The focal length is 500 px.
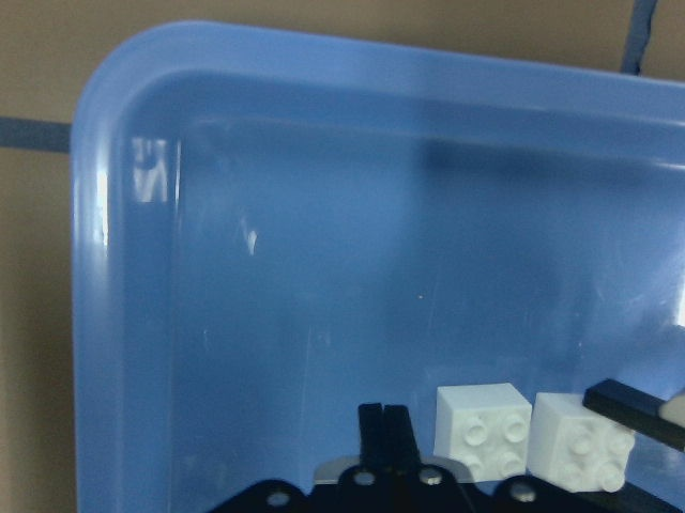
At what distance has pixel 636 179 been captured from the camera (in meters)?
0.197

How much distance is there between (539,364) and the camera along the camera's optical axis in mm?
210

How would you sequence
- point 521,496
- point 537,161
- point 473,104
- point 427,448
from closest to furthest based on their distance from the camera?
point 521,496, point 473,104, point 537,161, point 427,448

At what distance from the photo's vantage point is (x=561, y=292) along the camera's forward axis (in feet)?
0.668

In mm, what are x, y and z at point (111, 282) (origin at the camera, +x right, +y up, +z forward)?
(-71, -7, 151)

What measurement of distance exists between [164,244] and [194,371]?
5.1 cm

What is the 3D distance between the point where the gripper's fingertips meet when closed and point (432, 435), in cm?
5.8

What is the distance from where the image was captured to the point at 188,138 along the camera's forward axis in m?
0.171

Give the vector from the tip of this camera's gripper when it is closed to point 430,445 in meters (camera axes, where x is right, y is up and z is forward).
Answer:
(0.024, -0.022, 0.051)

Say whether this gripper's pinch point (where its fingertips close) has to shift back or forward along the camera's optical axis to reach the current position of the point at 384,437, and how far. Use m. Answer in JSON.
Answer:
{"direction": "back", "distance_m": 0.027}

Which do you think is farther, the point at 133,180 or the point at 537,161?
the point at 537,161

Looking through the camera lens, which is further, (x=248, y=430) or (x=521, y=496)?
(x=248, y=430)

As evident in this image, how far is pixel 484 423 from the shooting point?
18.7 cm

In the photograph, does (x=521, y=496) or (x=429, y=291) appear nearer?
(x=521, y=496)

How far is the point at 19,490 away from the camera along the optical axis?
193mm

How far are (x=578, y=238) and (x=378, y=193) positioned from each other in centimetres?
8.4

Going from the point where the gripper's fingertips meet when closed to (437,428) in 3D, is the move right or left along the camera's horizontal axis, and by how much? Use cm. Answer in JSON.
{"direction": "right", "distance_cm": 2.5}

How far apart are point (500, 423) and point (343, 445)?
0.064 metres

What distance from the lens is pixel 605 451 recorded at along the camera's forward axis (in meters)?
0.194

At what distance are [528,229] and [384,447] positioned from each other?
0.109m

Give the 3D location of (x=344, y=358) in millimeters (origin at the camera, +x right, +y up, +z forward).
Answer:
(0, -40, 197)

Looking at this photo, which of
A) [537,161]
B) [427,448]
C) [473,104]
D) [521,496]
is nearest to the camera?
[521,496]

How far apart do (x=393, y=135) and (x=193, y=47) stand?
0.243 ft

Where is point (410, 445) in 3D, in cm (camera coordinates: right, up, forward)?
(1.7, -4.9, 13.0)

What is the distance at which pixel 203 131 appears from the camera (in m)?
0.171

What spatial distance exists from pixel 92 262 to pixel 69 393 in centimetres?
7.1

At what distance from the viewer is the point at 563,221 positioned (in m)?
0.197
